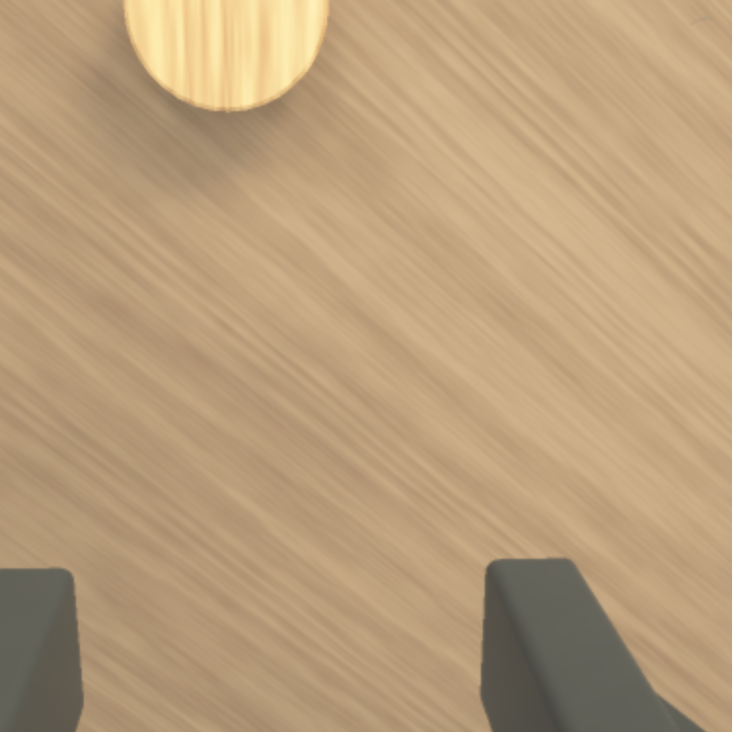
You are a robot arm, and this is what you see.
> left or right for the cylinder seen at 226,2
My answer: left.
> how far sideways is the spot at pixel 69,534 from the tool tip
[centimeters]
Roughly 5.6 centimeters to the left.
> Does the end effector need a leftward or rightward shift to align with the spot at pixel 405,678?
The spot at pixel 405,678? right.
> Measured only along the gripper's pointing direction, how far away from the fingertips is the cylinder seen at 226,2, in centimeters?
11.4 centimeters more.
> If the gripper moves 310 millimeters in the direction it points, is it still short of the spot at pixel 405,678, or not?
Nope.
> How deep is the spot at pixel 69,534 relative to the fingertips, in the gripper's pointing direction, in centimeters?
About 13.8 centimeters along the axis.
